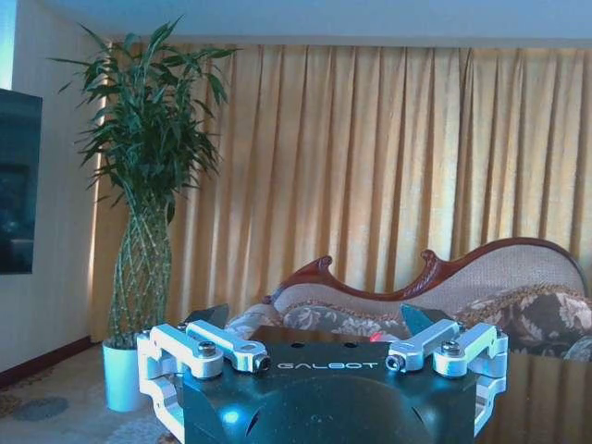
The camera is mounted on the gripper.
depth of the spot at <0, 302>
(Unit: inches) Looks like 81.4 in.
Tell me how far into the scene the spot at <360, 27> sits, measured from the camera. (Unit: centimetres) Depth: 226.4 cm.
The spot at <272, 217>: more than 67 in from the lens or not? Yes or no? Yes
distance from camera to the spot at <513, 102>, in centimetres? The spot at <513, 102> sits about 248.4 cm away.
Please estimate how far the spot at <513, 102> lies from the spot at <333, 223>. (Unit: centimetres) I'd say 149.0 cm.
